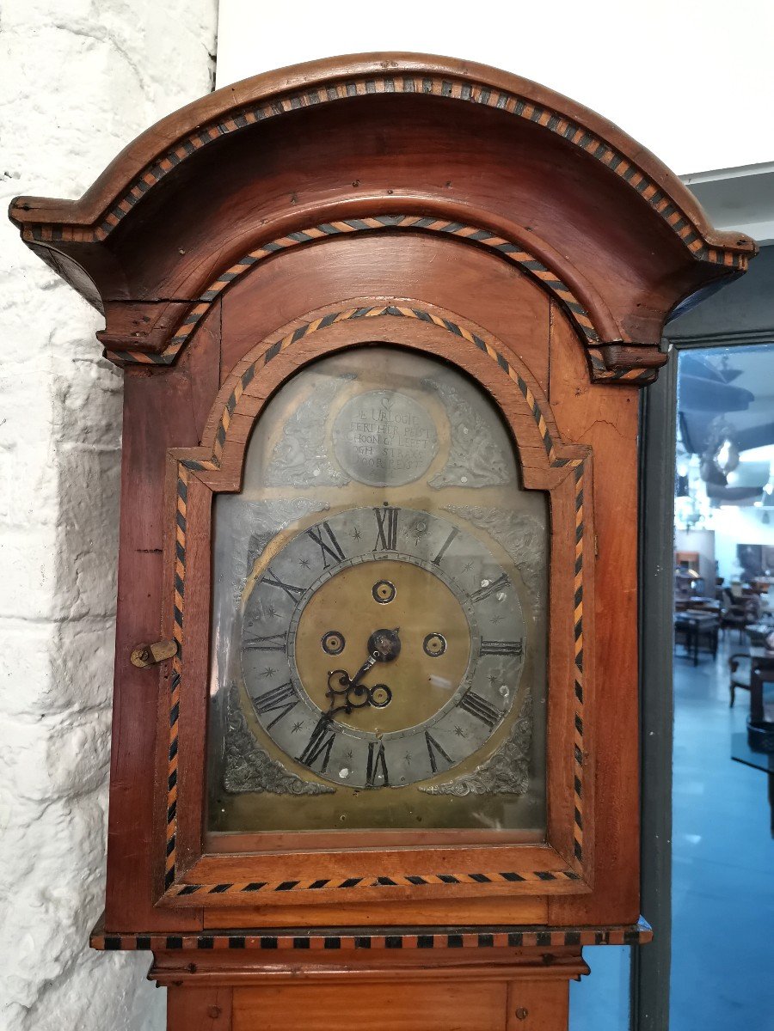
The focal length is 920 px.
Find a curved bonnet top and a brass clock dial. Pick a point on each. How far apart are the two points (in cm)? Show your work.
Curved bonnet top: at (382, 182), depth ≈ 79.6 cm
Brass clock dial: at (382, 646), depth ≈ 81.2 cm
Offset in the image plane ≈ 40.3 cm
Depth offset = 81.2 - 79.6 = 1.6 cm
Distance = √(offset in the image plane² + depth offset²) = √(40.3² + 1.6²) = 40.3 cm
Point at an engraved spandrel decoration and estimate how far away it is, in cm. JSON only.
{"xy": [468, 444], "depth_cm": 82.2}
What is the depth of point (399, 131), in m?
0.773
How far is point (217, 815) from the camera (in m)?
0.797
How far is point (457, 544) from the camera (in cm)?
82.0
